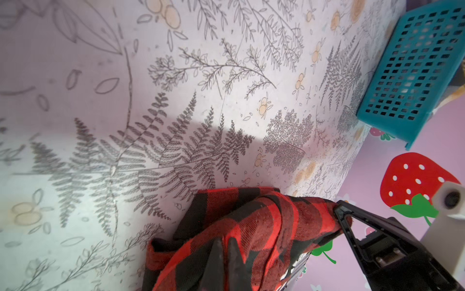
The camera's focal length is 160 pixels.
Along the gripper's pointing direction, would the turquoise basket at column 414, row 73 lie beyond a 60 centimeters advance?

no

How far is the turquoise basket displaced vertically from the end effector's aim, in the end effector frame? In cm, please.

7.5 up

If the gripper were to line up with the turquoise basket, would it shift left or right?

right

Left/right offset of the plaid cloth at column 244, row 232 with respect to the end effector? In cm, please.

1.4 to the right

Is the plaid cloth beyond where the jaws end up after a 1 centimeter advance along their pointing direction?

yes

